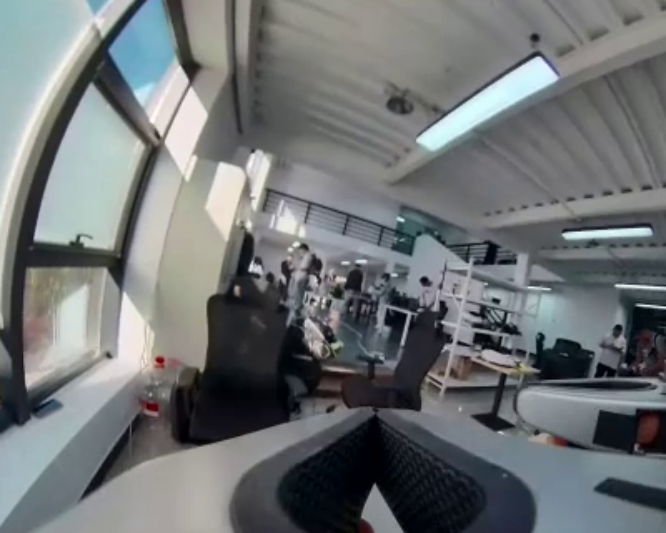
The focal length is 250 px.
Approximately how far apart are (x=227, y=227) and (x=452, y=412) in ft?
9.597

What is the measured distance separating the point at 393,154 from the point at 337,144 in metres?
0.674

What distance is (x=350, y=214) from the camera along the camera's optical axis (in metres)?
4.474

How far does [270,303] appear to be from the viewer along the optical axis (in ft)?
5.108

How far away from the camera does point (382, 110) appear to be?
6.906 ft

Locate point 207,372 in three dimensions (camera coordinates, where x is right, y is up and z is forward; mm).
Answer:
(-744, -599, 1343)

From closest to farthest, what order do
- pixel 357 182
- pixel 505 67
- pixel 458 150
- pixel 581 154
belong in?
1. pixel 505 67
2. pixel 581 154
3. pixel 458 150
4. pixel 357 182

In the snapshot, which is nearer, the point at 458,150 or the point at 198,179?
the point at 198,179

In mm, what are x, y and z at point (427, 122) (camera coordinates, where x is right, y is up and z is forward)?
(828, 1348, 2068)

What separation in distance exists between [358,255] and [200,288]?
3.107 metres

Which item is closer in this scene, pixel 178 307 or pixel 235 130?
pixel 178 307

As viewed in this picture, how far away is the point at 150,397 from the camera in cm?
130.5

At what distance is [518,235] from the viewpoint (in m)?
3.546

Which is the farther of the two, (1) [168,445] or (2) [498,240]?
(2) [498,240]

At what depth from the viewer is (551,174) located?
6.548ft

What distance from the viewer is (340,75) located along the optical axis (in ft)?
5.944

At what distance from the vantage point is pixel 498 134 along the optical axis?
1838mm

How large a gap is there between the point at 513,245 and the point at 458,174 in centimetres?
189.1

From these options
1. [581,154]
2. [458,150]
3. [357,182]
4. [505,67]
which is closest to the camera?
[505,67]

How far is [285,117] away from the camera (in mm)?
2567

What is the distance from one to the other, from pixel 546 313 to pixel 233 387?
208.80 inches

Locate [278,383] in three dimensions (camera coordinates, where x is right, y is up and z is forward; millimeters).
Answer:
(-345, -713, 1451)

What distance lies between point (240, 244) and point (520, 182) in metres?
3.065
